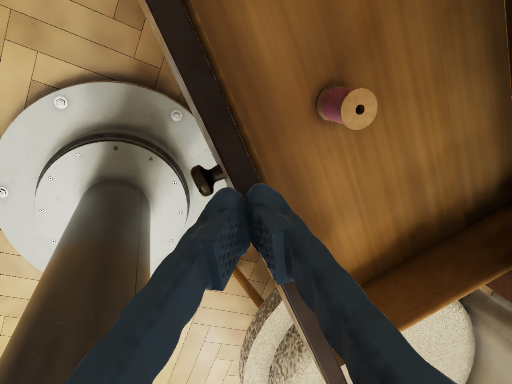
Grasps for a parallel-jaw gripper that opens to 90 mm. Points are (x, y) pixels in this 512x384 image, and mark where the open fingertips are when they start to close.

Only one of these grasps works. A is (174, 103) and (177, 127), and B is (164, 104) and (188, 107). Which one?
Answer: A

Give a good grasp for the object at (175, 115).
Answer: [[175, 126], [178, 105]]

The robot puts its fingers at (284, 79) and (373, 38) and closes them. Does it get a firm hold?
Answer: No

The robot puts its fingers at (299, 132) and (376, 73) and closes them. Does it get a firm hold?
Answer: Yes

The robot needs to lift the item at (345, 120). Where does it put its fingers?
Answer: [[329, 136], [348, 70]]

